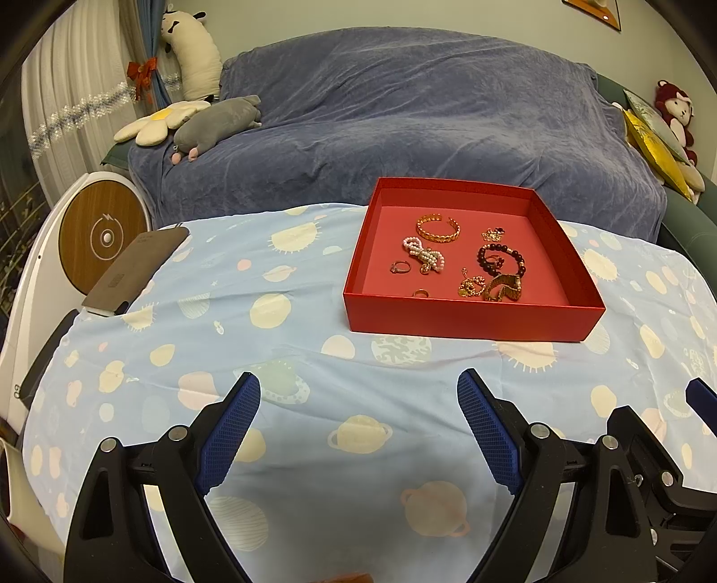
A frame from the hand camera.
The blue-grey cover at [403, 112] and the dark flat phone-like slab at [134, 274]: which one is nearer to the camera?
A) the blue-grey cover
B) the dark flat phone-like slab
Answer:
B)
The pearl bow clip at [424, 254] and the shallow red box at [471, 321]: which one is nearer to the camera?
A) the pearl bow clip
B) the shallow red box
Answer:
B)
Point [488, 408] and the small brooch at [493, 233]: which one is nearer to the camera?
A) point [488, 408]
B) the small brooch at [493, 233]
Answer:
A)
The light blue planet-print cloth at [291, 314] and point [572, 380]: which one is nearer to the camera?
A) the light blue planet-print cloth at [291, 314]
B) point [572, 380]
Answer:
B)
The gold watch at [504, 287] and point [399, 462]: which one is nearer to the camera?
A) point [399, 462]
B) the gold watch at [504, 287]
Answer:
A)
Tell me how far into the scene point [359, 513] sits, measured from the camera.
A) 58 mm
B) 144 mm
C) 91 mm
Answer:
B)
